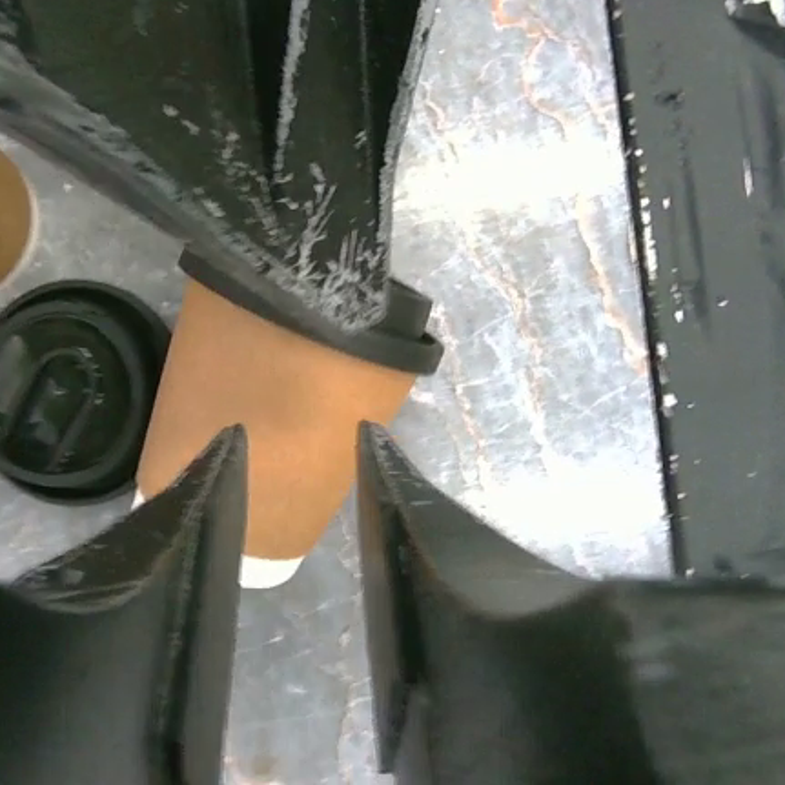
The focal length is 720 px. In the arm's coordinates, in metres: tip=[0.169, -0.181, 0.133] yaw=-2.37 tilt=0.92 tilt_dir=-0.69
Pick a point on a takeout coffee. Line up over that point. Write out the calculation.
Takeout coffee: at (285, 405)
Spot straight below the gripper: (329, 424)
Gap right in the picture ≈ -0.012 m
Gap up in the picture ≈ 0.006 m
Picture right, in the arm's axes = (cos(yaw), sin(yaw)) = (cos(-2.37), sin(-2.37)) = (-0.717, -0.697)
Picture up, in the arm's axes = (-sin(yaw), cos(yaw)) = (0.697, -0.717)
Move = gap right × picture right + gap up × picture up = -0.012 × (-0.717, -0.697) + 0.006 × (0.697, -0.717) = (0.013, 0.004) m
New position = tip + move = (0.169, -0.181) + (0.013, 0.004) = (0.182, -0.177) m
Distance to move = √(0.013² + 0.004²) = 0.014 m
Lined up before moving (within 0.02 m)? 0.014 < 0.02, so yes
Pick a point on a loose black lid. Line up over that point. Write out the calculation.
Loose black lid: at (66, 388)
Spot straight below the gripper: (329, 424)
Gap right in the picture ≈ -0.108 m
Gap up in the picture ≈ 0.010 m
Picture right, in the arm's axes = (cos(yaw), sin(yaw)) = (cos(-2.37), sin(-2.37)) = (-0.717, -0.697)
Picture up, in the arm's axes = (-sin(yaw), cos(yaw)) = (0.697, -0.717)
Move = gap right × picture right + gap up × picture up = -0.108 × (-0.717, -0.697) + 0.010 × (0.697, -0.717) = (0.084, 0.068) m
New position = tip + move = (0.169, -0.181) + (0.084, 0.068) = (0.253, -0.113) m
Distance to move = √(0.084² + 0.068²) = 0.108 m
Lined up before moving (within 0.02 m)? 0.108 ≥ 0.02, so no
